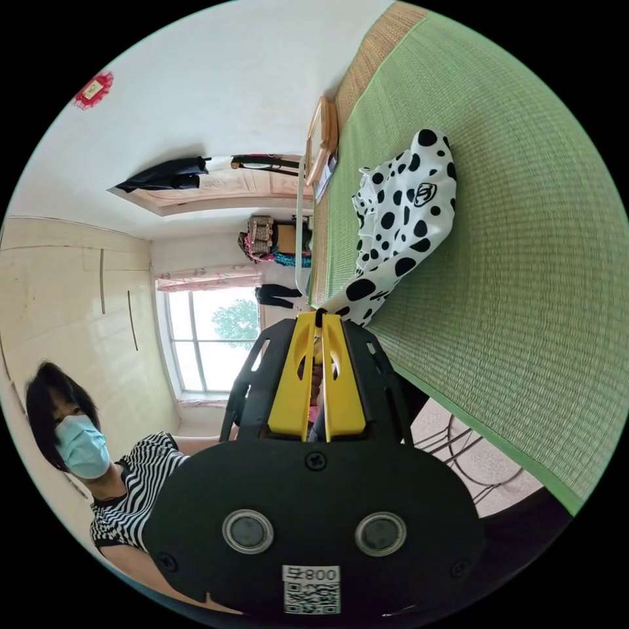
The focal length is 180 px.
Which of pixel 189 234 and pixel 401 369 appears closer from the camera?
pixel 401 369

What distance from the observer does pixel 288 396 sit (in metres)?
0.07

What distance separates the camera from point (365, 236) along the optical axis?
353mm

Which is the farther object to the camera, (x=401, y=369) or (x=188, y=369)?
(x=188, y=369)

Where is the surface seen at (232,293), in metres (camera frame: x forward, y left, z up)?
(3.168, 1.535, 0.499)

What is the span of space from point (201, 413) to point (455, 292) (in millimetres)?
4912

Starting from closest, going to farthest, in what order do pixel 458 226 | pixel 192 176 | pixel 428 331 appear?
pixel 458 226, pixel 428 331, pixel 192 176

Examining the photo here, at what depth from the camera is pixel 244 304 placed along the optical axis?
10.718 ft

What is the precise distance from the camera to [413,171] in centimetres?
19.0

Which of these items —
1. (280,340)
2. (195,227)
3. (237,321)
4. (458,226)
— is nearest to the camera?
(280,340)

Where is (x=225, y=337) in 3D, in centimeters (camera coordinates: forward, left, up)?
(341.9, 179.9, -34.9)

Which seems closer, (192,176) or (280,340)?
(280,340)

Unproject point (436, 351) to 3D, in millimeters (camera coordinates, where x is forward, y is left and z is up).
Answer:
(195, -147, -38)

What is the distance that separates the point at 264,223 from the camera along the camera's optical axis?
2.20m

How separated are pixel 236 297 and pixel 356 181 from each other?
126.57 inches

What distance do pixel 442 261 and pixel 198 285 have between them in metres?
3.60

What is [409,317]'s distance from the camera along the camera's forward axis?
0.816ft

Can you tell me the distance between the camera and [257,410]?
63 millimetres

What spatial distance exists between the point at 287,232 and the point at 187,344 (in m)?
3.08

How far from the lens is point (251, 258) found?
8.657 feet

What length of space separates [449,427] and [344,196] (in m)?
1.23

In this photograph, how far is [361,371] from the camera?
79 mm

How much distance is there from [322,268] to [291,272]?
2.42 metres
